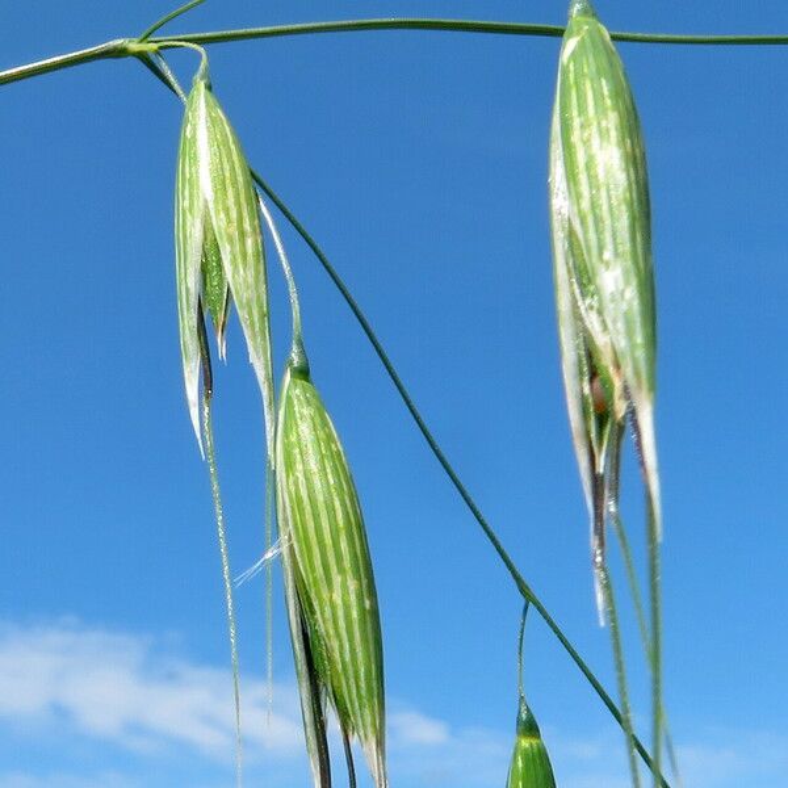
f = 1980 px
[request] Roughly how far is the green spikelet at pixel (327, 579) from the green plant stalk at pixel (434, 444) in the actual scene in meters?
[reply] ~0.013 m
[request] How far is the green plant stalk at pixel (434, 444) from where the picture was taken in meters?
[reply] ~0.117 m
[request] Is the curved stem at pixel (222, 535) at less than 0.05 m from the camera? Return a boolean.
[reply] false
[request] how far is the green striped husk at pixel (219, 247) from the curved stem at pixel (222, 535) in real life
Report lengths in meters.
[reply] ~0.017 m
